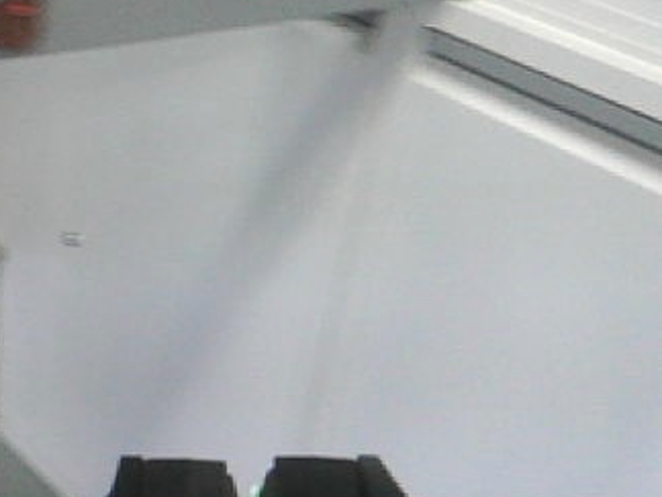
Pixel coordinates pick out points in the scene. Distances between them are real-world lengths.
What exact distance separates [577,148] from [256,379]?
49.1 centimetres

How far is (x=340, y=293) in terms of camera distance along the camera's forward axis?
0.967m

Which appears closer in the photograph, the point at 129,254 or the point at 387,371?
the point at 387,371

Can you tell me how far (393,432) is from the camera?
0.971m

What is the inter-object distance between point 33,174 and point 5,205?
97mm

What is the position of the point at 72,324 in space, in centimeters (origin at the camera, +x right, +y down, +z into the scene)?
(-34.3, 10.1, 131.7)

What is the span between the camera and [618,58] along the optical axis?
2.327ft

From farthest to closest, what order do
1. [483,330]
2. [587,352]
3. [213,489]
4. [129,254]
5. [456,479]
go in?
[129,254] > [456,479] > [483,330] > [587,352] > [213,489]

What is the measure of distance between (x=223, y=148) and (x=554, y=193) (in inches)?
15.03

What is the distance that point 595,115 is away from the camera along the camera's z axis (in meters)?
0.732

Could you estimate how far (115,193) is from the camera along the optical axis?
1168 millimetres

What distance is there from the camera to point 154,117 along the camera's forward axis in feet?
3.538

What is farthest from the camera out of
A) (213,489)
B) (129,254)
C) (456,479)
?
(129,254)

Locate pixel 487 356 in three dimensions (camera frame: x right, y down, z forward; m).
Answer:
(0.128, 0.090, 0.850)

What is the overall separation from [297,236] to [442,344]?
0.190 meters

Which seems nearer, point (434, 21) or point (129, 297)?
point (434, 21)

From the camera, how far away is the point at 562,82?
74.3 centimetres

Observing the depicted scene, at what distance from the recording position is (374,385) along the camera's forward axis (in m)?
0.969

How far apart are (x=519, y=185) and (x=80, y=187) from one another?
62.3 centimetres

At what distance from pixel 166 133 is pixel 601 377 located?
1.728 feet

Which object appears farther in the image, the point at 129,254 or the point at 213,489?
the point at 129,254

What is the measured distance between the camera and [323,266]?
97.7 centimetres

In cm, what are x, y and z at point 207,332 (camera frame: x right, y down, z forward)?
(-14.0, 9.5, 113.1)
